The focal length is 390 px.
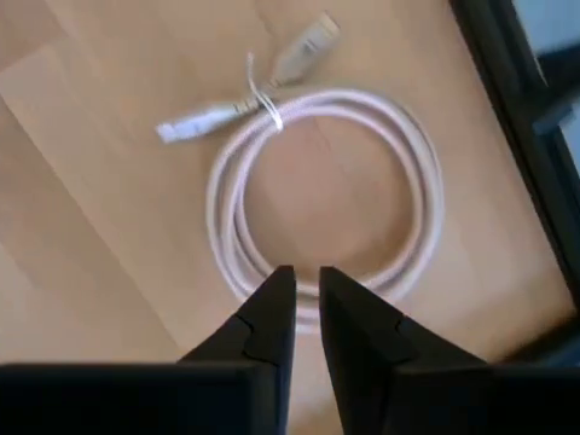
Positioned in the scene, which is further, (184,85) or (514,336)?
(514,336)

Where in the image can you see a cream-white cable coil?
(325,192)

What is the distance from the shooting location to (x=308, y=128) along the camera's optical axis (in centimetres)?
22.9

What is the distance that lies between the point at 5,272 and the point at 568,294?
36.1 centimetres

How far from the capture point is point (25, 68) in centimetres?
19.8

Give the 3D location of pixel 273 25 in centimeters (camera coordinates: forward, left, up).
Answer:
(21.5, 0.9, 10.5)

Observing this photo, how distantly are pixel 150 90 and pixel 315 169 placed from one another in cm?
10.3

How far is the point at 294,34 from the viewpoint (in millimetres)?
217

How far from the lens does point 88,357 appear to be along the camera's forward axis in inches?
9.26

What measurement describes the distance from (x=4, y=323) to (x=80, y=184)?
96mm

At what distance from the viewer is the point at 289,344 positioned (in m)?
0.076

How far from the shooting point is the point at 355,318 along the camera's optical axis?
3.00 inches

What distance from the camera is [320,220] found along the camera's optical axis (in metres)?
0.242

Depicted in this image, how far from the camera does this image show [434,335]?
0.230 ft

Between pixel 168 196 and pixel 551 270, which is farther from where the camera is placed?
pixel 551 270

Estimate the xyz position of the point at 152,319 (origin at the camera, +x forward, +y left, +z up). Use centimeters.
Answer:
(23.8, 8.4, -6.3)

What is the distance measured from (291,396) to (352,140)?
0.172 meters

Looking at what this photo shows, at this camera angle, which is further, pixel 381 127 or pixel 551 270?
pixel 551 270
